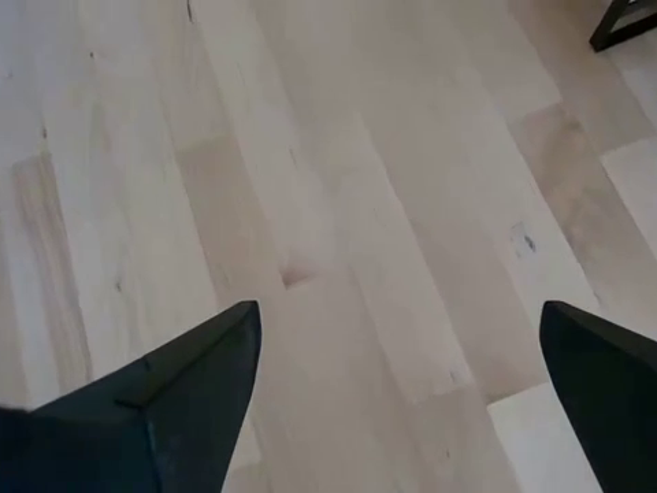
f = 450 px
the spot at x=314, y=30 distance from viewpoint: 35.9 cm.
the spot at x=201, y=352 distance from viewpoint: 7.7 cm.
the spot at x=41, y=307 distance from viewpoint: 33.1 cm.
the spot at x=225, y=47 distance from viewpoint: 36.6 cm.
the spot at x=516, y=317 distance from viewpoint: 27.9 cm.
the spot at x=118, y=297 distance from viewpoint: 32.4 cm.
